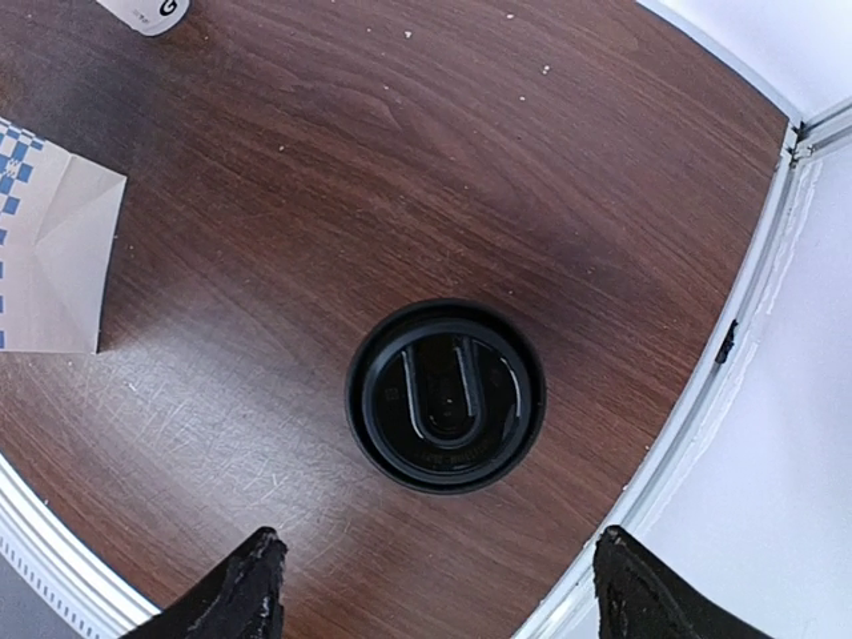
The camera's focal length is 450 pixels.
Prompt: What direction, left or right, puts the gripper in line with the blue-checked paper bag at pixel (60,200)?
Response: left

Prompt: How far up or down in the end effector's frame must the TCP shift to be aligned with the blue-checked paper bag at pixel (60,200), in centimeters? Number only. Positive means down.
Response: -6.7

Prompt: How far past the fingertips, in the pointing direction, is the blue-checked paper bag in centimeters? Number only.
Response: 18.8

